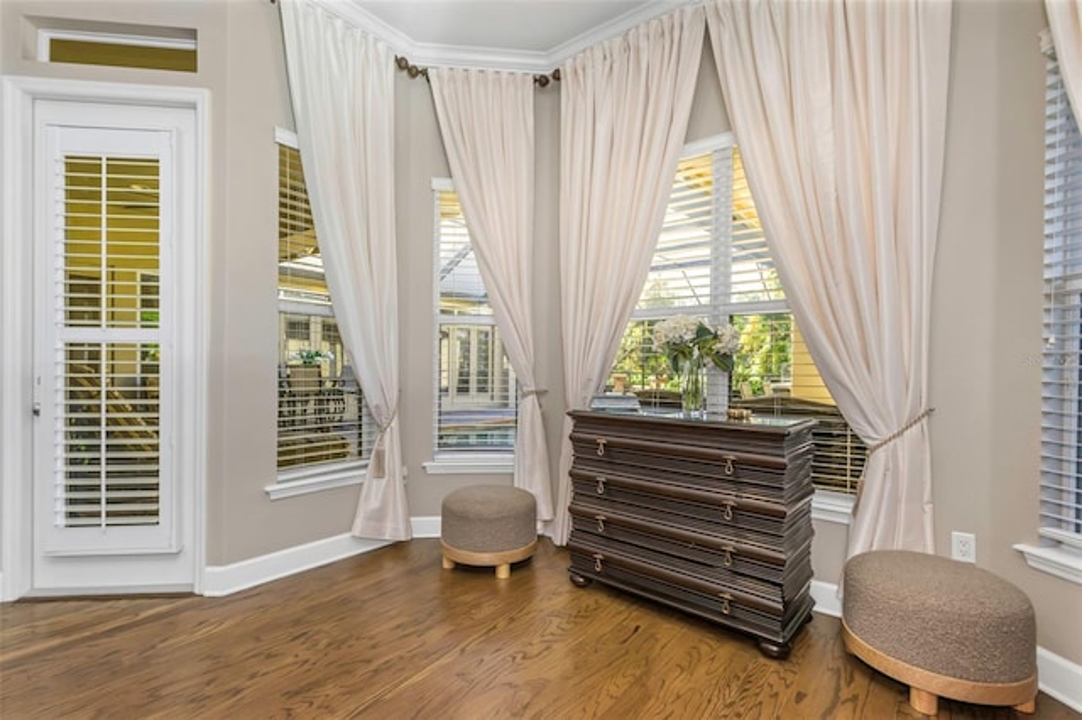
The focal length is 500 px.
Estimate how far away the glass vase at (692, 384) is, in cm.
255.3
